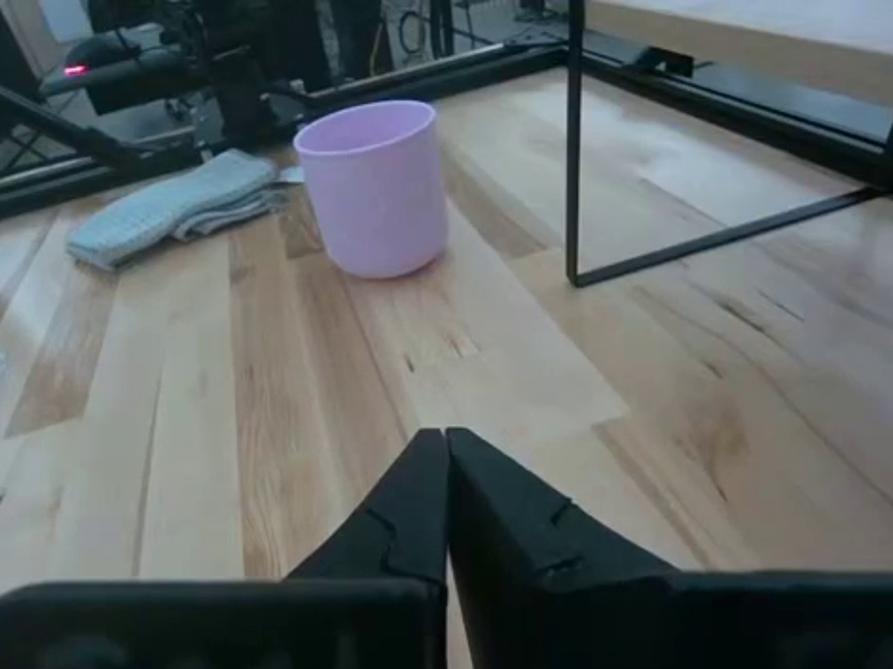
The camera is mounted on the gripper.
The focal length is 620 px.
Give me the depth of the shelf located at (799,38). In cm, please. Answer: Approx. 14.7 cm
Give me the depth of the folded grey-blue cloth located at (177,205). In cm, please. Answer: Approx. 51.2 cm
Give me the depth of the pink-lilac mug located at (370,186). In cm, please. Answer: Approx. 34.3 cm
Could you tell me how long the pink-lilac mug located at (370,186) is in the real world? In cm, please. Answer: Approx. 11.5 cm
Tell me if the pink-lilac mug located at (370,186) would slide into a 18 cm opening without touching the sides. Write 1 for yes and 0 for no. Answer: 1
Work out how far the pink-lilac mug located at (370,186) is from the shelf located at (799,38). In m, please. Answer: Approx. 0.224 m
